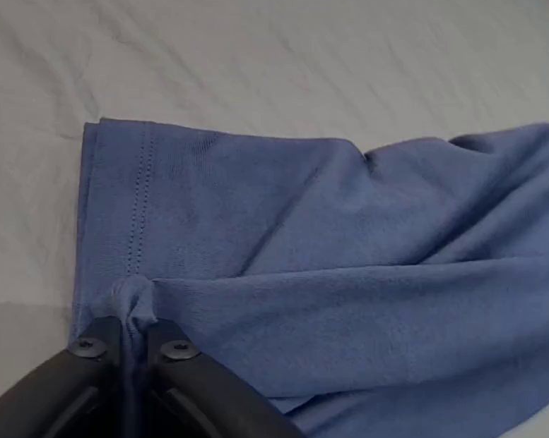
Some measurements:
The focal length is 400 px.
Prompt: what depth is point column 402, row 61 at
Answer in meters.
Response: 0.261 m

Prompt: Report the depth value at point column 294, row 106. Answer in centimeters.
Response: 19.9 cm

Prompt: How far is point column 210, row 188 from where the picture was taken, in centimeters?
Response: 14.9 cm

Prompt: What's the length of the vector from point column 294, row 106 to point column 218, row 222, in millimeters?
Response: 84 mm

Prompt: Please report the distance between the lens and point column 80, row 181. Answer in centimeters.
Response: 13.3 cm

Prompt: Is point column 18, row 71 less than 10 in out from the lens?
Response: Yes

